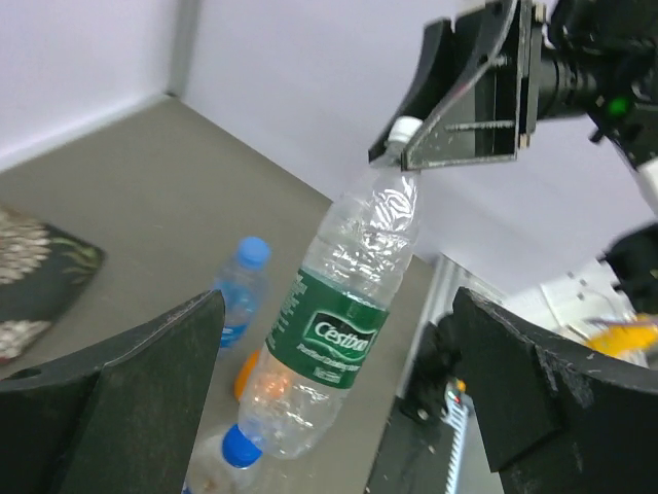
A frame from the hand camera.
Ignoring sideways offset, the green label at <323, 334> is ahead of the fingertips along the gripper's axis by 3.2 centimeters.
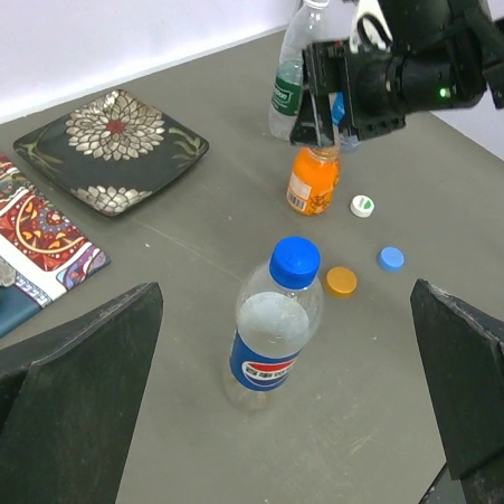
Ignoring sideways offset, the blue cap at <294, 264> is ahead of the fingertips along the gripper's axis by 7.6 centimeters.
